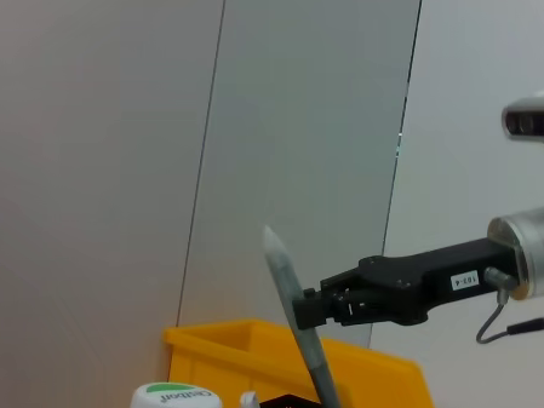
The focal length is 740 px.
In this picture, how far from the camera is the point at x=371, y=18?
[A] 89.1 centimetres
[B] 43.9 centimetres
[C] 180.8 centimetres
A

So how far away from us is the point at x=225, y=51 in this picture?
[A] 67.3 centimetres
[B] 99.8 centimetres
A

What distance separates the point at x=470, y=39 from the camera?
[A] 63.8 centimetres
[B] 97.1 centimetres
B

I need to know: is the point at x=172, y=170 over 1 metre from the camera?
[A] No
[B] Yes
A

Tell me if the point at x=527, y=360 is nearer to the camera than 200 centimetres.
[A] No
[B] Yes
B

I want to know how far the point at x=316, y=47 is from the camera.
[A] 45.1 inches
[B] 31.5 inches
B

